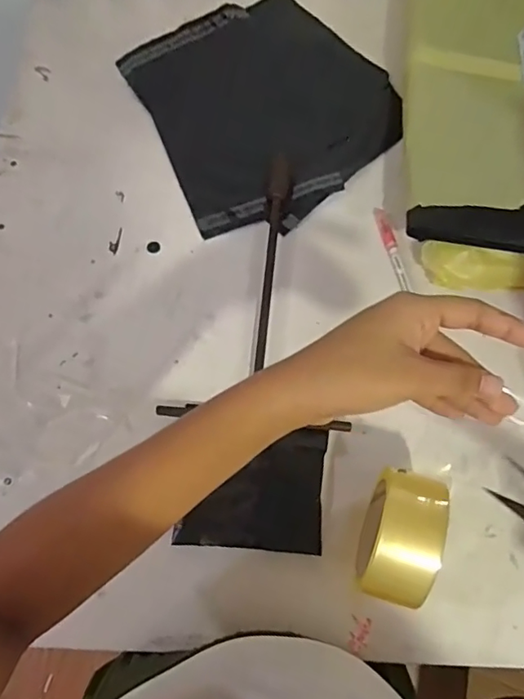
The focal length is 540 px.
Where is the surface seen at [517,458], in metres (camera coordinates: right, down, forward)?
(0.243, 0.104, 0.490)

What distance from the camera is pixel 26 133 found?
641 mm

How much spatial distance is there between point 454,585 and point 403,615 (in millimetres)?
55

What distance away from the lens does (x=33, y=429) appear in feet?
1.685

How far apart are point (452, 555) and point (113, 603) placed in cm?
30.4

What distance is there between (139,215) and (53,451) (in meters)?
0.262

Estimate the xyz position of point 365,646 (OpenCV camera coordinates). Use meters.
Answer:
(0.089, 0.257, 0.439)

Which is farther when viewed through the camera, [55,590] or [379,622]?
[379,622]

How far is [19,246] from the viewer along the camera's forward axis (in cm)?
58.0

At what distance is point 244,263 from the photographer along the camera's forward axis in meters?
0.568

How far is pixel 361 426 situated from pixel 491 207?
25.1 cm

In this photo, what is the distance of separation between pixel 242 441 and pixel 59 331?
330 millimetres

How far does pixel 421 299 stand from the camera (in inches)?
11.21

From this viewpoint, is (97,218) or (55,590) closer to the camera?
(55,590)

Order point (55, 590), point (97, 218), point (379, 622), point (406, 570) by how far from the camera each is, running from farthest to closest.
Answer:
point (97, 218)
point (379, 622)
point (406, 570)
point (55, 590)

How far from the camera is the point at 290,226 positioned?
58.9 cm

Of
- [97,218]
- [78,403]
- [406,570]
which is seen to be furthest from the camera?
[97,218]

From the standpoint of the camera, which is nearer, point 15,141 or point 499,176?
point 499,176

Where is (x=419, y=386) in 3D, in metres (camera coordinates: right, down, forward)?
(0.083, 0.020, 0.279)

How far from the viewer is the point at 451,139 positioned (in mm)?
556

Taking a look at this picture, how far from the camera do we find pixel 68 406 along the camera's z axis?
0.523m

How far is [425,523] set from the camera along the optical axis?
38.4 centimetres

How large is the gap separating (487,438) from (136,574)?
0.342m
